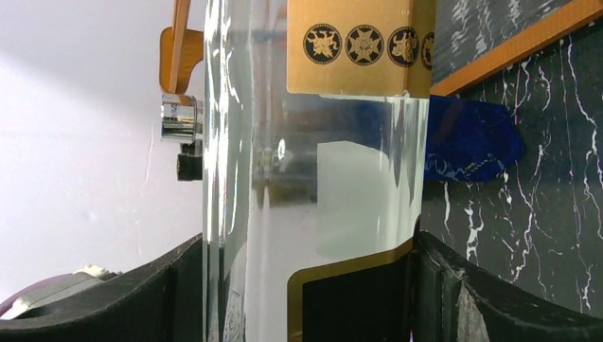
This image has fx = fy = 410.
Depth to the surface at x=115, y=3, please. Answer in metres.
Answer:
roughly 0.760 m
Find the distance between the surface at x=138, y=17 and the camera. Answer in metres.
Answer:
roughly 0.769 m
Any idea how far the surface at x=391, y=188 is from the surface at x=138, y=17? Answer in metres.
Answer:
roughly 0.785 m
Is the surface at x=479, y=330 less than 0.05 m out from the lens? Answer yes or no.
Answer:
no
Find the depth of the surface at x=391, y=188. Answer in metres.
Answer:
roughly 0.104 m
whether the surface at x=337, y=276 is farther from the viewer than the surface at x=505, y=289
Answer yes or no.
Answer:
yes
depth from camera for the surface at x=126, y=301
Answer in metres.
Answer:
roughly 0.083 m
